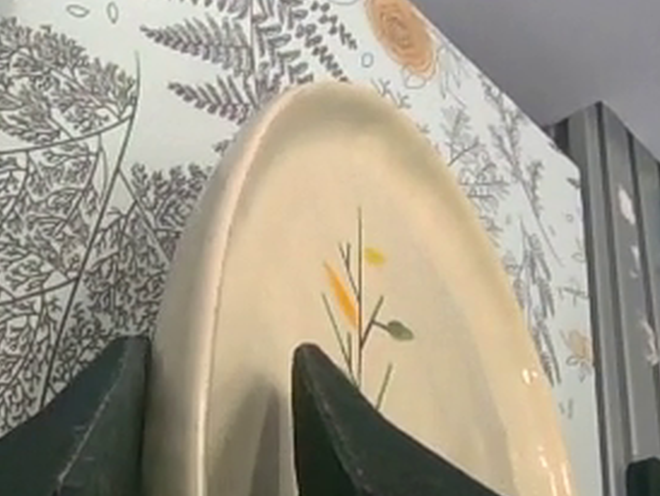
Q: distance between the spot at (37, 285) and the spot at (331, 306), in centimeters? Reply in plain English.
Measured in 3D, the distance from the spot at (37, 285) to the spot at (331, 306) is 6.3 centimeters.
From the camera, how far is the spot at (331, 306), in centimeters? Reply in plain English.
Measured from the camera, the spot at (331, 306) is 19.1 centimeters away.
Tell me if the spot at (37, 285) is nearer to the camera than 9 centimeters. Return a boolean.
False
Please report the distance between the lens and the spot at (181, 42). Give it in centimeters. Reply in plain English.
In this image, the depth of the spot at (181, 42) is roughly 26.7 centimeters.
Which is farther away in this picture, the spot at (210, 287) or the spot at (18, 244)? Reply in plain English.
Of the spot at (210, 287) and the spot at (18, 244), the camera is farther from the spot at (18, 244).
